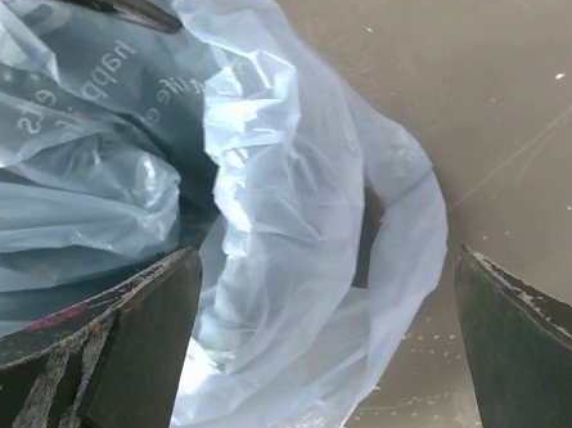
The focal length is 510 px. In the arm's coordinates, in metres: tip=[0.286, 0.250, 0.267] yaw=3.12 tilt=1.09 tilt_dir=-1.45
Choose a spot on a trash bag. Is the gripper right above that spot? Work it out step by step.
Trash bag: pixel (98, 143)
Where the gripper would land: (415, 281)
Offset right in the image ≈ -0.138 m
Offset up in the image ≈ 0.064 m
Image right, in the arm's axes = (cos(yaw), sin(yaw)) = (cos(3.12), sin(3.12)) = (-1.000, 0.022)
Image up, in the arm's axes = (-sin(yaw), cos(yaw)) = (-0.022, -1.000)
Move = offset right · image right + offset up · image up = -0.138 · (-1.000, 0.022) + 0.064 · (-0.022, -1.000) = (0.137, -0.067) m
Target = tip + move = (0.286, 0.250) + (0.137, -0.067) = (0.423, 0.183) m
Length of the move = √(0.137² + (-0.067)²) = 0.153 m
Lined up (within 0.02 m)? 0.153 ≥ 0.02, so no
